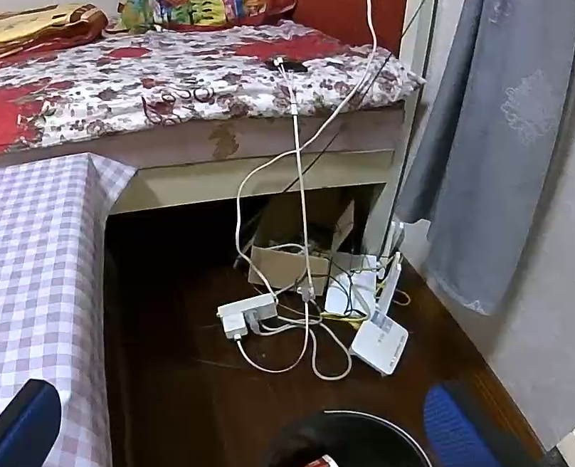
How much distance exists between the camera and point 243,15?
1402 millimetres

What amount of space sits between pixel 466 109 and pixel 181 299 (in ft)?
2.521

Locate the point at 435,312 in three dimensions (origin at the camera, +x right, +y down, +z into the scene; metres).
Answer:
(0.368, 0.188, 1.025)

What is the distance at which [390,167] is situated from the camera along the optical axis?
1.067 metres

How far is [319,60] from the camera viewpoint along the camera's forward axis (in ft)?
3.088

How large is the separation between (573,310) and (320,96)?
0.633 metres

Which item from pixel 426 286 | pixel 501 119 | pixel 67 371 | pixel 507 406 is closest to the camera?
pixel 67 371

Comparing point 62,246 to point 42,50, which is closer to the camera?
point 62,246

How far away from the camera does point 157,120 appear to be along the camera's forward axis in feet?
2.524

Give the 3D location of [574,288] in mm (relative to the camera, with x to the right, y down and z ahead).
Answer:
(505, 87, 642)

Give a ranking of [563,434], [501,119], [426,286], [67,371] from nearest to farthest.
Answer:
[67,371] < [501,119] < [563,434] < [426,286]

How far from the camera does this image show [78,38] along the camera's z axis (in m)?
1.170

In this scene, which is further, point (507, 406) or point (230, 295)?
point (230, 295)

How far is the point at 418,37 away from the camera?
89.1 cm

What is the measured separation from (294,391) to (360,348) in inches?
6.75

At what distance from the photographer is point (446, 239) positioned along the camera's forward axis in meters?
0.693

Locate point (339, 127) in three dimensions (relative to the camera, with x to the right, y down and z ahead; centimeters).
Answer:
(11.5, -22.8, 92.5)

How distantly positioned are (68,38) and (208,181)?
773 millimetres

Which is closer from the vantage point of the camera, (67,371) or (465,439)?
(465,439)

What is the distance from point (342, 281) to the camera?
110.4 cm

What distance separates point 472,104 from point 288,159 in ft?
1.400

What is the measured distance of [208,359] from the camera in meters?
0.902

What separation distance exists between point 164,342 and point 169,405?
169 mm
